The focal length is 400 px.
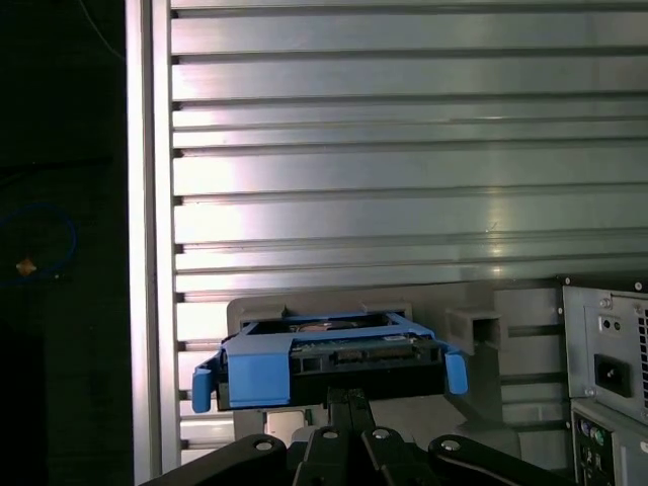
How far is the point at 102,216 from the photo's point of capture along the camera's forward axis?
111.5cm

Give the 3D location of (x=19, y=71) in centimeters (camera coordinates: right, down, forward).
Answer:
(-87.4, -50.6, 113.7)

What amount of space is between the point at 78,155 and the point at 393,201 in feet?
3.66

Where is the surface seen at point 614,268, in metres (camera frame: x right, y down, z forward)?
(0.247, 0.018, 0.338)

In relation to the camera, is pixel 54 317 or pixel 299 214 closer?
pixel 299 214

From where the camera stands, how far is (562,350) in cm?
33.3

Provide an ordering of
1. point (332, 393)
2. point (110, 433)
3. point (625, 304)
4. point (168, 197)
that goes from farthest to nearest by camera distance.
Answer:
point (110, 433), point (168, 197), point (625, 304), point (332, 393)

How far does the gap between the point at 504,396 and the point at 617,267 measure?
0.15m

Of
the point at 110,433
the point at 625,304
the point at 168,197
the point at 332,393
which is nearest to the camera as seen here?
the point at 332,393

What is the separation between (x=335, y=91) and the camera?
1.099ft

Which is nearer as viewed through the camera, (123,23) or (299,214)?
(299,214)

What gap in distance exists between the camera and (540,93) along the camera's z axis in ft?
1.12

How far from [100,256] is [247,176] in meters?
0.96

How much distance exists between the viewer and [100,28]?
1145mm

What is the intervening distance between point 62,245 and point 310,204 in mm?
1064

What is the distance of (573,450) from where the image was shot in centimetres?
32.2

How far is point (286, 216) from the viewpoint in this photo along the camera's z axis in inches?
13.01

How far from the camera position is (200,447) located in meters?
0.32

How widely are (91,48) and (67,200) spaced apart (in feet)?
1.47

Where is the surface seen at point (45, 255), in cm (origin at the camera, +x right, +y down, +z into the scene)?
(-78.2, 2.3, 111.0)

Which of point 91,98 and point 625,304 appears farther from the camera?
point 91,98

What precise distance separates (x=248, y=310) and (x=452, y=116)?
0.23 m

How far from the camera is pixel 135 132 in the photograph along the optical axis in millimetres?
328
